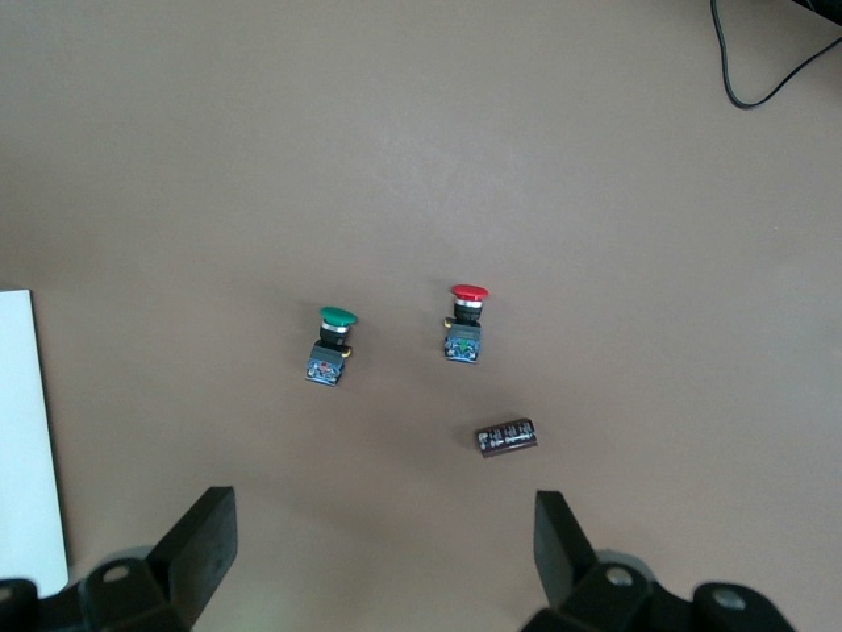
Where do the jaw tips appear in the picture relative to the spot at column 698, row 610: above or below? The jaw tips appear above the spot at column 698, row 610 in the picture.
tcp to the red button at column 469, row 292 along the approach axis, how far 36.6 cm or so.
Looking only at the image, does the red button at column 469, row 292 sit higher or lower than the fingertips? The red button at column 469, row 292 is higher in the image.
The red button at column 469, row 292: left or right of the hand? Easy: right.
